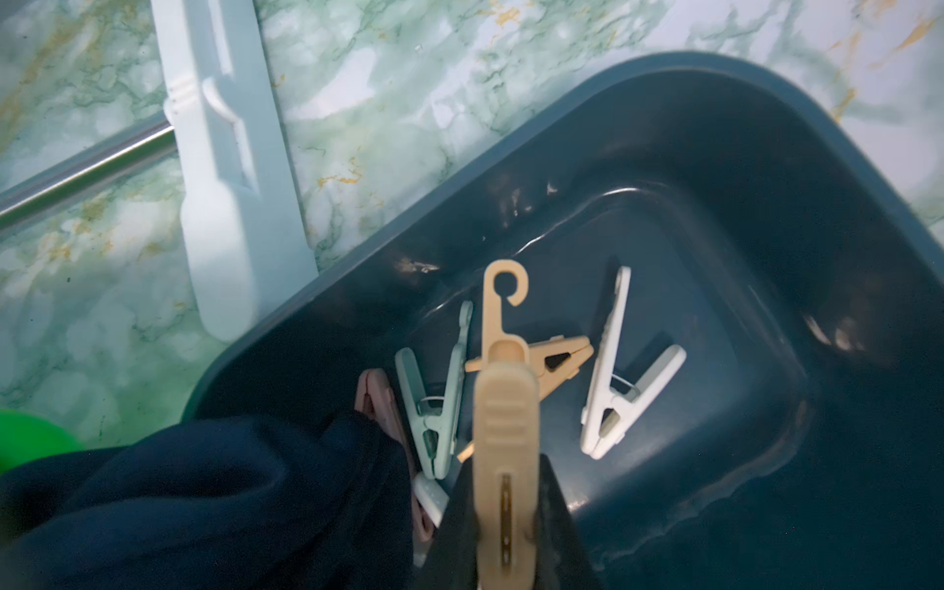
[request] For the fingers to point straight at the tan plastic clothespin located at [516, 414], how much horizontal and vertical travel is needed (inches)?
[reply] 0.2 right and 1.4 up
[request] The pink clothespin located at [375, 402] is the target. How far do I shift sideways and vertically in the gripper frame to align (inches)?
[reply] 2.2 left and 1.1 down
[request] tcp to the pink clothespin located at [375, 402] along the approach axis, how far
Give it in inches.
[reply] 2.1
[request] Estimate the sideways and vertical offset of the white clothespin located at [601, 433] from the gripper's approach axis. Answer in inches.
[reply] 1.9 right and 1.1 down
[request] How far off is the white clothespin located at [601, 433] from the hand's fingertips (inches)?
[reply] 2.7
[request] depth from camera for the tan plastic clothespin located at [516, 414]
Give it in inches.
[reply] 2.7
